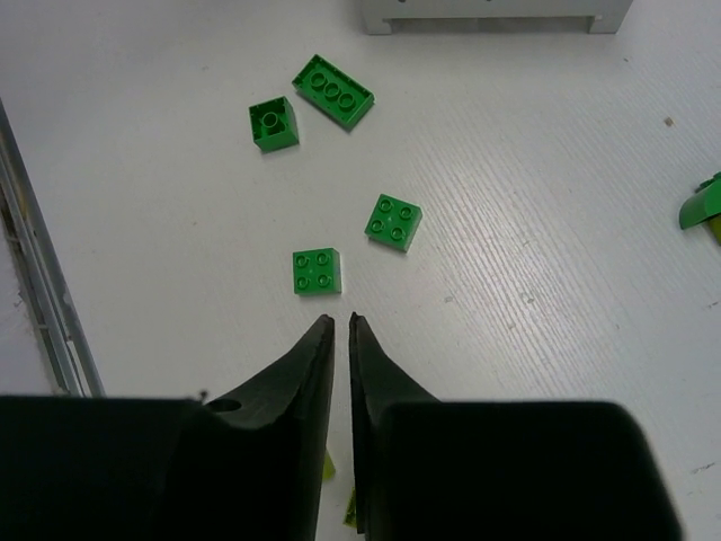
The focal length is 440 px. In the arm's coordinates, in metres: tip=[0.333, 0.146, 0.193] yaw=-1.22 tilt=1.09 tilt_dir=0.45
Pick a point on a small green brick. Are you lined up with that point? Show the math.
Small green brick: pixel (394, 220)
Going straight down, the gripper lands at: (399, 345)
Offset right in the picture: about 0.000 m
Offset up in the picture: about 0.087 m
Picture right, in the arm's axes = (cos(yaw), sin(yaw)) = (cos(-1.22), sin(-1.22)) = (0.344, -0.939)
Picture up, in the arm's axes = (-sin(yaw), cos(yaw)) = (0.939, 0.344)
Move = offset right * picture right + offset up * picture up = 0.000 * (0.344, -0.939) + 0.087 * (0.939, 0.344) = (0.082, 0.030) m
Goal = tip + move = (0.333, 0.146) + (0.082, 0.030) = (0.415, 0.176) m
Distance to move = sqrt(0.082^2 + 0.030^2) = 0.087 m
Lined up (within 0.02 m)? 0.087 >= 0.02, so no
